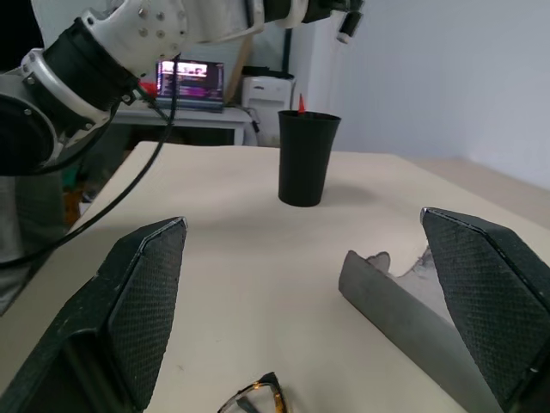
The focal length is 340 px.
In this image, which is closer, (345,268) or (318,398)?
(318,398)

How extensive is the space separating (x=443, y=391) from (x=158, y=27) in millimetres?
301

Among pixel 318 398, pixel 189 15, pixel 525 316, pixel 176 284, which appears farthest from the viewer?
pixel 189 15

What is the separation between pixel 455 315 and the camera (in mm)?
84

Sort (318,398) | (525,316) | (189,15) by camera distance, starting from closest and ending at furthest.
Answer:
(525,316) → (318,398) → (189,15)

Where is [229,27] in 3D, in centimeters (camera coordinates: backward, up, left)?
(-25.5, 13.5, 3.2)

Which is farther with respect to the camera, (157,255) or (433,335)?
(433,335)

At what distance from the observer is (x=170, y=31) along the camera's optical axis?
0.793 ft

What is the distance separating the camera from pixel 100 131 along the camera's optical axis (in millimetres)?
283

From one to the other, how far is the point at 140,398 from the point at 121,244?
0.031 metres

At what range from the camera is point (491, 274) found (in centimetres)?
7.0

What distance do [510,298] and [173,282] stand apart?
75 mm

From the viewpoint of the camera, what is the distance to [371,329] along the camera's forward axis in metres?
0.245

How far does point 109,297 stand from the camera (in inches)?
2.37

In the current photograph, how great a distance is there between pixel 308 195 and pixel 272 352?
10.13 inches

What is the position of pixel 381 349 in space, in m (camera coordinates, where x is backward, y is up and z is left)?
(-0.227, -0.097, -0.073)

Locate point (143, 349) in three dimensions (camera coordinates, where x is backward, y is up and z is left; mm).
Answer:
(-67, -29, 26)

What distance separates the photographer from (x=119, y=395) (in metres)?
0.062

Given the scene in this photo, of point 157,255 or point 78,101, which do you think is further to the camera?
point 78,101

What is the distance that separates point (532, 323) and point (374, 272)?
7.29 inches

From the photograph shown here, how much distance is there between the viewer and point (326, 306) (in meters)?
0.263

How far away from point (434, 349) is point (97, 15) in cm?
31.6

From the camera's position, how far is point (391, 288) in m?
0.231
